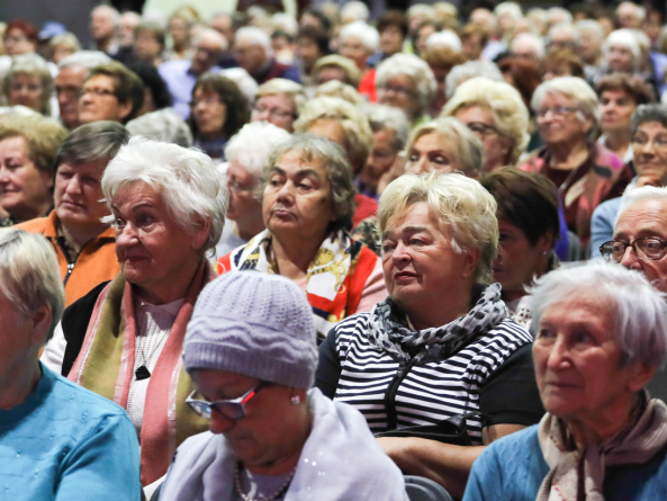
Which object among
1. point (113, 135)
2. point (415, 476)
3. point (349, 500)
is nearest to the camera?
point (349, 500)

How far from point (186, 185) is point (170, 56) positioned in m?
9.23

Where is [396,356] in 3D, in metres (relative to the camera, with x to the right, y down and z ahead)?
(0.15, 0.26, 3.20)

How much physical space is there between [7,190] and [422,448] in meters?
2.54

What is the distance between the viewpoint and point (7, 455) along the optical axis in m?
2.68

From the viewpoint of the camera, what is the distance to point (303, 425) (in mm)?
2494

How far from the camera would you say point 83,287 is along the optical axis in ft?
13.7

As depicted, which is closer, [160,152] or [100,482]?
[100,482]

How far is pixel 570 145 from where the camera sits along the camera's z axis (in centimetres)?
623

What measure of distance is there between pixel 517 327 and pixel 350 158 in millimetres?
2534

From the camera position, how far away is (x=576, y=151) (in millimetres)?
6252

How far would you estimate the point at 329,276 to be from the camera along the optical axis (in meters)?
4.18

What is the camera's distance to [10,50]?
12.2 metres

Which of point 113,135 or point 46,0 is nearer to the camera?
point 113,135

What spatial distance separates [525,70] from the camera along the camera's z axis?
817cm

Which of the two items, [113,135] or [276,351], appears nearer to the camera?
[276,351]

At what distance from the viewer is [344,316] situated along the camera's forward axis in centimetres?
410

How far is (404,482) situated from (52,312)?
82cm

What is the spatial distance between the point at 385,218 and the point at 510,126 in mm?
2850

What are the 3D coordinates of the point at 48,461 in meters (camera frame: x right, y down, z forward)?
(-0.57, 0.42, 2.66)

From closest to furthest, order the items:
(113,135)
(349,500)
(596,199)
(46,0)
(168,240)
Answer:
(349,500) → (168,240) → (113,135) → (596,199) → (46,0)

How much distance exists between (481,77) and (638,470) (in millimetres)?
4527

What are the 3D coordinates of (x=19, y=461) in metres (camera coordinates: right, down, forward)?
(-0.63, 0.42, 2.67)
